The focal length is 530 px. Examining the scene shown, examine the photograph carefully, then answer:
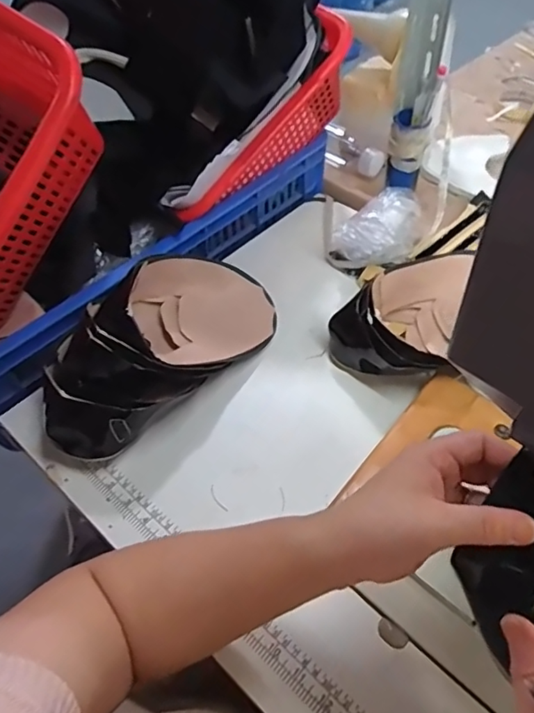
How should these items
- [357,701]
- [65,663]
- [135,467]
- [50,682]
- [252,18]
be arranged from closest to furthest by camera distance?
[50,682] < [65,663] < [357,701] < [135,467] < [252,18]

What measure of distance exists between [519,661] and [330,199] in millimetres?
627

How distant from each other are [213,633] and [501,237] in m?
0.311

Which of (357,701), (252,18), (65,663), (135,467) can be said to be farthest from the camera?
(252,18)

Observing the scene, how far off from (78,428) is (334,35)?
542 mm

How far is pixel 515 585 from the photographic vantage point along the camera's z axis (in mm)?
286

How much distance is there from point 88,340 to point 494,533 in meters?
0.376

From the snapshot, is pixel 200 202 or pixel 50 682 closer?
pixel 50 682

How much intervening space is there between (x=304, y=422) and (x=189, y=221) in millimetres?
286

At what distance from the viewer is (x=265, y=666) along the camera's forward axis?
41.1 cm

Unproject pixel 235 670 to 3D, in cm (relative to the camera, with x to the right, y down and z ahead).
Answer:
(-2.4, 24.0, 40.9)

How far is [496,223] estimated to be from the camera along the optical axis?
15.1cm

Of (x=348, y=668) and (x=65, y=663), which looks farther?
(x=348, y=668)

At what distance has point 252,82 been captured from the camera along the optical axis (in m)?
0.614

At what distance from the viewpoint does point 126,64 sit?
0.668m

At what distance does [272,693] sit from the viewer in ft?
1.318

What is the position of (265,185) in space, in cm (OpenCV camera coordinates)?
(-0.1, -22.4, 70.0)

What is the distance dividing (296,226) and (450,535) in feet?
1.738

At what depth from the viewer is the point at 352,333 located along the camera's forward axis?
553 mm

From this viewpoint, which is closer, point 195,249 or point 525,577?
point 525,577

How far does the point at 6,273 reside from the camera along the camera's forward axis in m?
0.550

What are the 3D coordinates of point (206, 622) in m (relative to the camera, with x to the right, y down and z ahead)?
(-0.039, 0.170, 0.343)

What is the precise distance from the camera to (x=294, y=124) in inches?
26.70
